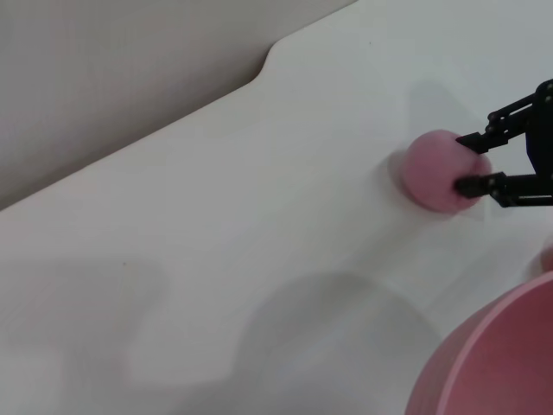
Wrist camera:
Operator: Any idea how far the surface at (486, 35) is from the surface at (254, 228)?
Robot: 33.4 cm
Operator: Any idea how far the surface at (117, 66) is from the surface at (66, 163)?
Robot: 8.7 cm
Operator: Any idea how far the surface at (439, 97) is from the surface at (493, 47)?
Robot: 10.4 cm
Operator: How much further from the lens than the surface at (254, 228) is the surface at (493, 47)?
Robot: 15.5 cm
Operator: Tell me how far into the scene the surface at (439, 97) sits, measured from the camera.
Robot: 46.7 cm
